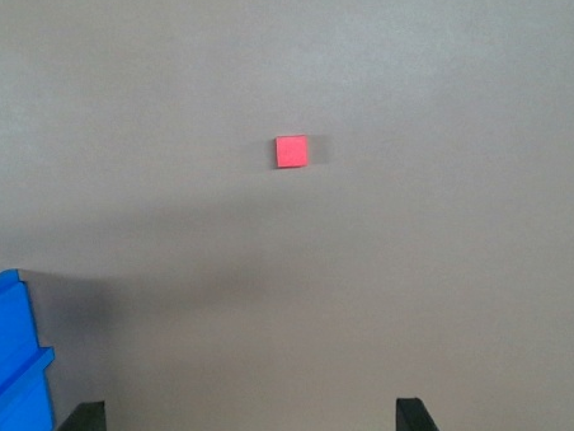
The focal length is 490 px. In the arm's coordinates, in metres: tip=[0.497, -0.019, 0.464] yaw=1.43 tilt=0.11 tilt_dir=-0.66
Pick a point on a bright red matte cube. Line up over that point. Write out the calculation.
Bright red matte cube: pixel (291, 148)
Spot straight below the gripper: (293, 198)
Offset right in the picture ≈ -0.001 m
Offset up in the picture ≈ 0.063 m
Picture right, in the arm's axes = (cos(yaw), sin(yaw)) = (cos(1.43), sin(1.43)) = (0.140, 0.990)
Picture up, in the arm's axes = (-sin(yaw), cos(yaw)) = (-0.990, 0.140)
Move = offset right × picture right + offset up × picture up = -0.001 × (0.140, 0.990) + 0.063 × (-0.990, 0.140) = (-0.063, 0.008) m
Target = tip + move = (0.497, -0.019) + (-0.063, 0.008) = (0.434, -0.011) m
Length of the move = √((-0.063)² + 0.008²) = 0.064 m
Lined up to begin with (within 0.02 m)? 0.064 ≥ 0.02, so no
